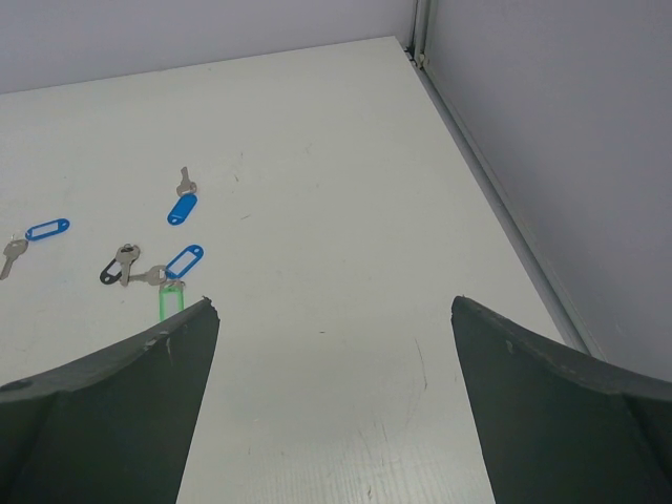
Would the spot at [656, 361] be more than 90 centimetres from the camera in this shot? No
